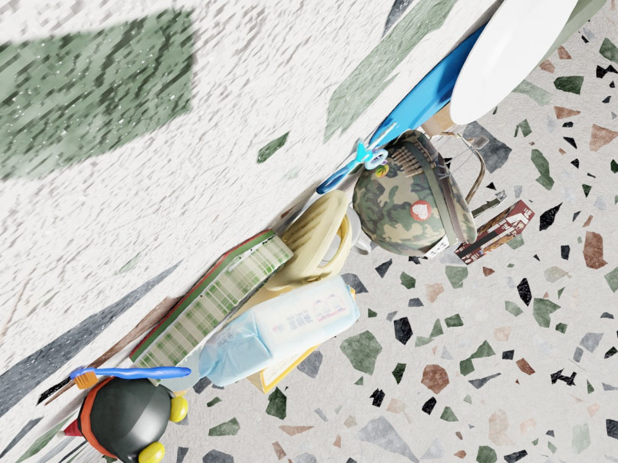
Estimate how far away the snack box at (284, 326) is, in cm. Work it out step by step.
Opposite edges: (212, 380), (341, 278)
Real size parallel to the image plane ≈ 24.8 cm
Size in pixels = √((341 − 212)² + (380 − 278)²) = 164 px
Focal length ≈ 590 px
Depth = focal length × real size / size in pixels = 590 × 24.8 / 164 = 89.2 cm
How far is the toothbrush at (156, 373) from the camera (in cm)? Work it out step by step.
Opposite edges: (68, 377), (187, 376)
Real size parallel to the image plane ≈ 11.8 cm
Size in pixels = √((187 − 68)² + (377 − 376)²) = 119 px
Depth = focal length × real size / size in pixels = 590 × 11.8 / 119 = 58.5 cm
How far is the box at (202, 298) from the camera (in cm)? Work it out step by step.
Opposite edges: (138, 367), (274, 231)
Real size parallel to the image plane ≈ 22.2 cm
Size in pixels = √((274 − 138)² + (367 − 231)²) = 192 px
Depth = focal length × real size / size in pixels = 590 × 22.2 / 192 = 68.2 cm
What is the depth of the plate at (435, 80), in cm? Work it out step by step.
Opposite edges: (484, 27), (370, 141)
Real size parallel to the image plane ≈ 20.2 cm
Size in pixels = √((484 − 370)² + (141 − 27)²) = 161 px
Depth = focal length × real size / size in pixels = 590 × 20.2 / 161 = 74.0 cm
